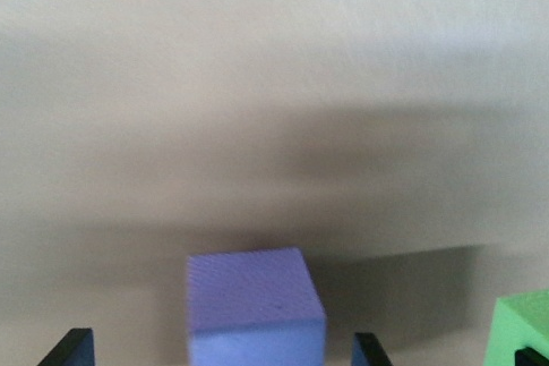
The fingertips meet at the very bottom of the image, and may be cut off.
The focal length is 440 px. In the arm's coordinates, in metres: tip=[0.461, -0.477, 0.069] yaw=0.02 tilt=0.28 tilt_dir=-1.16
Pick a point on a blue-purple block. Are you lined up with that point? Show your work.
Blue-purple block: at (256, 318)
Where the gripper would land: (222, 338)
Gap right in the picture ~ 0.014 m
Gap up in the picture ~ 0.006 m
Picture right, in the arm's axes = (cos(yaw), sin(yaw)) = (cos(0.02), sin(0.02)) = (1.000, 0.020)
Picture up, in the arm's axes = (-sin(yaw), cos(yaw)) = (-0.020, 1.000)
Move = gap right * picture right + gap up * picture up = 0.014 * (1.000, 0.020) + 0.006 * (-0.020, 1.000) = (0.014, 0.006) m
Goal = tip + move = (0.461, -0.477) + (0.014, 0.006) = (0.475, -0.471) m
Length of the move = sqrt(0.014**2 + 0.006**2) = 0.015 m
Lined up (within 0.02 m)? 0.015 < 0.02, so yes
